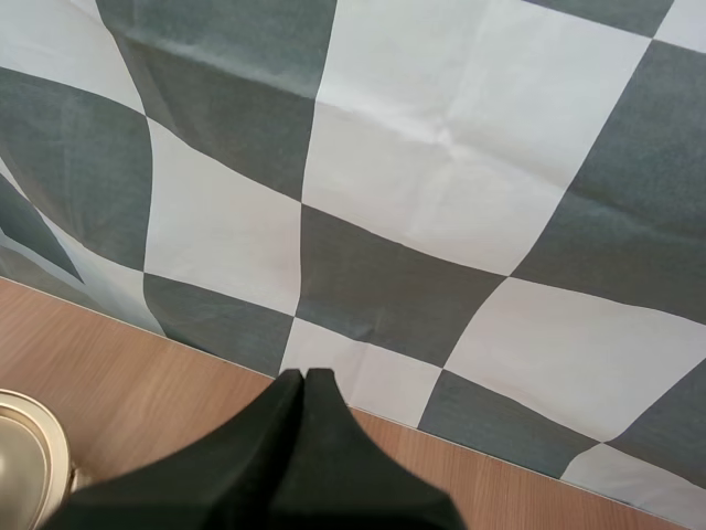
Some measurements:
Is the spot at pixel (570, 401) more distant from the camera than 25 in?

no

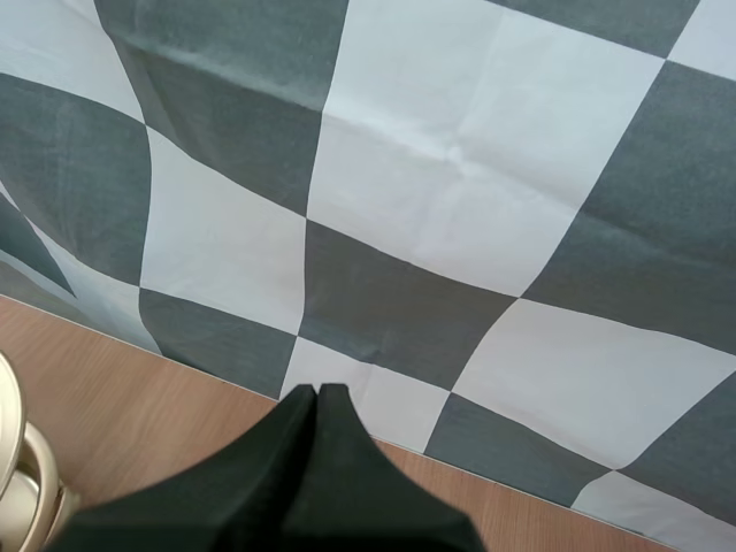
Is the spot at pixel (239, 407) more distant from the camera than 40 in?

no

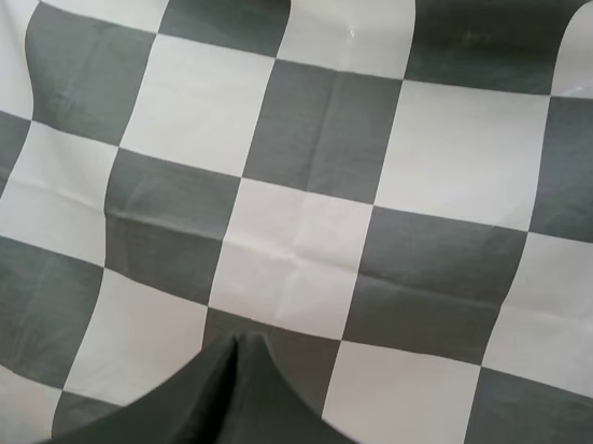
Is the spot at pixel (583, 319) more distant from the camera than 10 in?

yes

